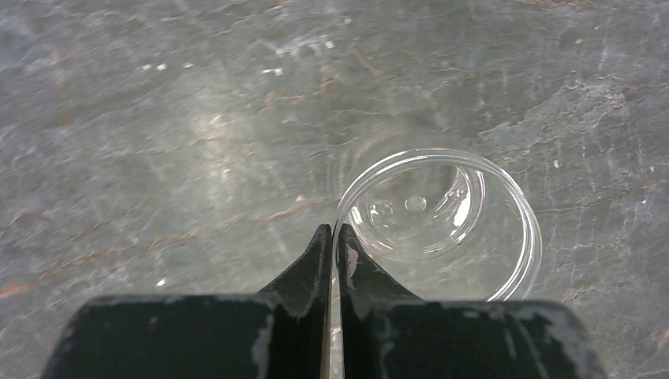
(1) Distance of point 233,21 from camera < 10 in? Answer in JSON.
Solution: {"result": true}
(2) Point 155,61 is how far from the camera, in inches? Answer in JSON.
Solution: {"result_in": 7.0}
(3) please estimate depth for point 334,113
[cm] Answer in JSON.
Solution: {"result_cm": 19.6}
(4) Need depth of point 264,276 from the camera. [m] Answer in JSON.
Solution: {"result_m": 0.225}
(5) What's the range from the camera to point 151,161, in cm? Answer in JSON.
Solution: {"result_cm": 19.3}
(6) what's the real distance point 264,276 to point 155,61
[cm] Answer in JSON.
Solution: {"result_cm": 14.1}
